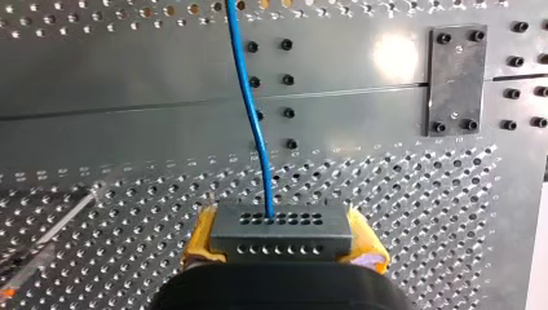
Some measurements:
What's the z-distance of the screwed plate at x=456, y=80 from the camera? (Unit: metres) 0.359 metres
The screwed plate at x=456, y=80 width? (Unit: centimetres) 5.0 centimetres
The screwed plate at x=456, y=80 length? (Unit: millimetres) 98 millimetres
